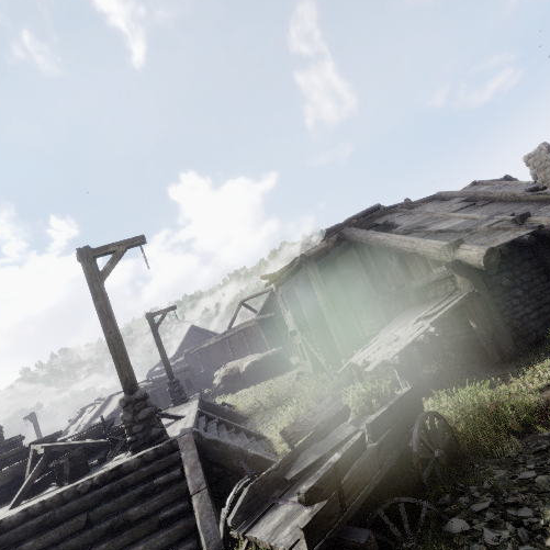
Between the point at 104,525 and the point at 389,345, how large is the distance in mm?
7026

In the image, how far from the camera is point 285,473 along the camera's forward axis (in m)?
5.20

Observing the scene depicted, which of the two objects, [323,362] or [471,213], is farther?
[323,362]

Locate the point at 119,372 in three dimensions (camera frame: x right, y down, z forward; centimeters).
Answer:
(-343, 218, 777)

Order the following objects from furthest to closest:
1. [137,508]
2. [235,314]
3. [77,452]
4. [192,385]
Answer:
[235,314] > [192,385] > [77,452] > [137,508]

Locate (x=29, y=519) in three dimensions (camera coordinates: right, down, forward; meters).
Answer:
(-4.28, 4.29, 6.11)

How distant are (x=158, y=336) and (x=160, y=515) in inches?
490

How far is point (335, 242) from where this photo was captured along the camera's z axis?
14294 millimetres

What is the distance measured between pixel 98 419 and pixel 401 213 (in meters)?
26.2

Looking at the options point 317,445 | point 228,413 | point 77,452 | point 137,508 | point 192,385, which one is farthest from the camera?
point 192,385

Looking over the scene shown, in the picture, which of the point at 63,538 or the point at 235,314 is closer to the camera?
the point at 63,538

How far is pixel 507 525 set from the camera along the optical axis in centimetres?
347

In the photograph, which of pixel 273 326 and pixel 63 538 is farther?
pixel 273 326

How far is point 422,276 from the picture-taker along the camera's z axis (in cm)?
1098

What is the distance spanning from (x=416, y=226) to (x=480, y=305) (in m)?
4.45

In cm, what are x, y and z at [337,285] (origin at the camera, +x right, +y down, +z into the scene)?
(306, 58, 1699)

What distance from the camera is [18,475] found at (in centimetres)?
894

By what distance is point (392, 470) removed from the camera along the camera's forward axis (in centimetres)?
479

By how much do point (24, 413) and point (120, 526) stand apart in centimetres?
8417

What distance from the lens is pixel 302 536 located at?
3.44 meters

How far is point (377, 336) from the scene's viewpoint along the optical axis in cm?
1059

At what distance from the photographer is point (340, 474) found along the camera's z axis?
12.9 ft

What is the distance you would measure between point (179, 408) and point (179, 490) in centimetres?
903
